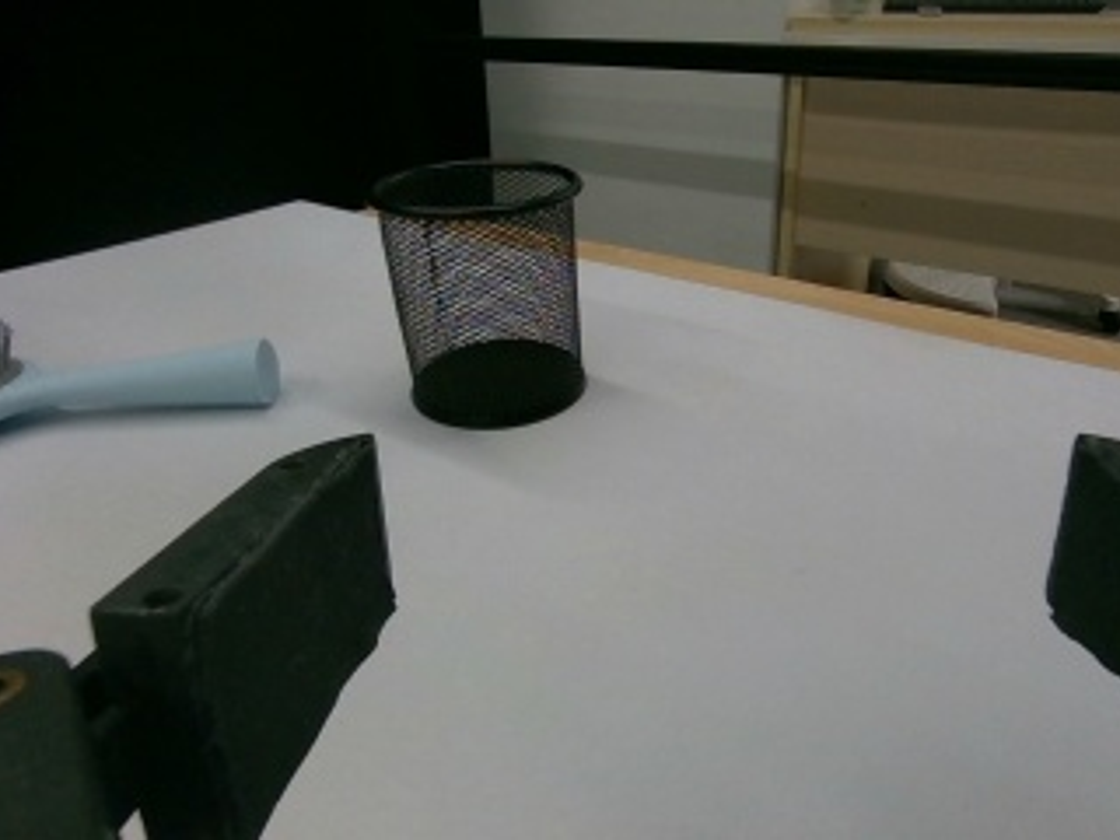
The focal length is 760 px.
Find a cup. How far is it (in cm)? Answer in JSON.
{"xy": [474, 215], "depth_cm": 28.5}
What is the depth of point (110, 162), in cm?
127.0
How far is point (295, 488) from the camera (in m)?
0.080
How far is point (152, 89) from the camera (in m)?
1.289
